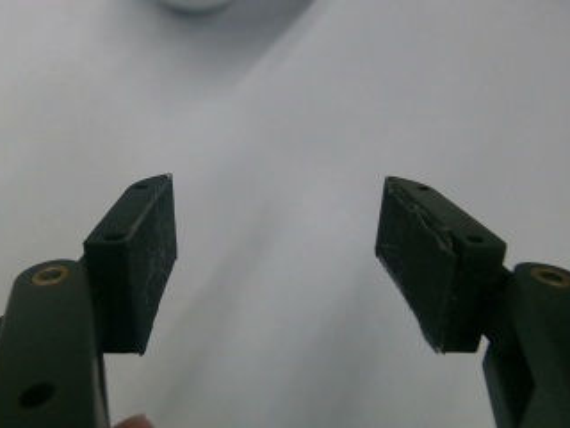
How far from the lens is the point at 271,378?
0.156 m

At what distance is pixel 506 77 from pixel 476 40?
2.7cm

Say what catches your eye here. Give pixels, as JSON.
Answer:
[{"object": "container", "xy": [196, 4]}]

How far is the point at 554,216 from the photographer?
199mm

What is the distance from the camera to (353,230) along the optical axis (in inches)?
7.11

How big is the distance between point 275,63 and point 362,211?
88 millimetres

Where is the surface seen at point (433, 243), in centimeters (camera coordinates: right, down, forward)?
(3.1, 0.6, 8.5)

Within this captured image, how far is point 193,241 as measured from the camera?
16.8cm

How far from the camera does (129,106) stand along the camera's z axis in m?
0.182

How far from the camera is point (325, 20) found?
0.699 ft

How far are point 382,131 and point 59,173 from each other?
0.155 metres

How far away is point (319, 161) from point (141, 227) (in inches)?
4.76

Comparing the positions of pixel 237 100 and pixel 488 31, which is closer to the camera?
pixel 237 100

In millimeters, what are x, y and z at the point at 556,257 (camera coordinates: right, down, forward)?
(127, 21, 192)

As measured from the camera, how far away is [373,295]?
0.569ft

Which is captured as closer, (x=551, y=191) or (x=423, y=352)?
(x=423, y=352)

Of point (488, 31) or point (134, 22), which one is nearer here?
point (134, 22)

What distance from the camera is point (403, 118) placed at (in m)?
0.202
